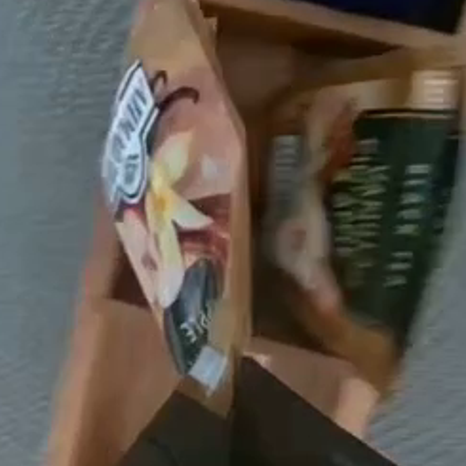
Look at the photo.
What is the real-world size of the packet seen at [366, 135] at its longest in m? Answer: 0.062
